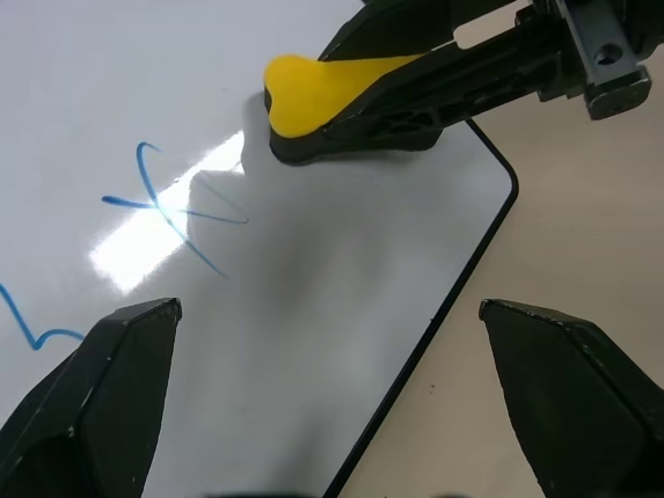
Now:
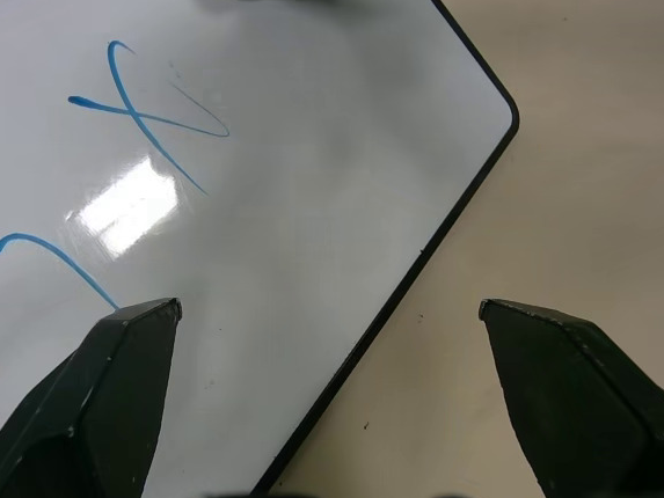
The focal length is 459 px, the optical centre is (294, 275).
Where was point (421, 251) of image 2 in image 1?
[431, 321]
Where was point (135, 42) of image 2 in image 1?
[161, 142]
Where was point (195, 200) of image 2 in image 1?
[213, 283]
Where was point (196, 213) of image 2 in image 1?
[218, 298]
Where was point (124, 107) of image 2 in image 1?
[151, 202]
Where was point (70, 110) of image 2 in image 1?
[100, 208]
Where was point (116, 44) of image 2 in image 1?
[144, 145]
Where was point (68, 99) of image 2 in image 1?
[102, 199]
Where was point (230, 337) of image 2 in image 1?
[252, 416]
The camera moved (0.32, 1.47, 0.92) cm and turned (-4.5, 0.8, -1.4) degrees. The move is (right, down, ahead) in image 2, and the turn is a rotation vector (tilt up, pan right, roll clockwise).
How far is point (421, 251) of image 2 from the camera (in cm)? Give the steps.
Same point in image 1: (431, 321)
Lens distortion: small
With the camera's turn undone = (431, 321) rotated by (4.5, -0.8, 1.4) degrees = (423, 288)
Disparity in y = 288 - 251 = 37 px
Pixels from centre = 288 - 275 = 13 px
Depth = (focal length × move down - pixels from centre × move ahead) / disparity = (459 × 1.47 - 13 × 0.92) / 37 = (674.73 - 11.96) / 37 = 662.77 / 37 = 17.9 cm
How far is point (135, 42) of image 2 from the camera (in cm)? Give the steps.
Same point in image 1: (161, 142)
Lens distortion: small
With the camera's turn undone = (161, 142) rotated by (4.5, -0.8, 1.4) degrees = (154, 98)
Disparity in y = 98 - 42 = 56 px
Pixels from centre = 98 - 275 = -177 px
Depth = (focal length × move down - pixels from centre × move ahead) / disparity = (459 × 1.47 - (-177) × 0.92) / 56 = (674.73 - (-162.84)) / 56 = 837.57 / 56 = 15.0 cm
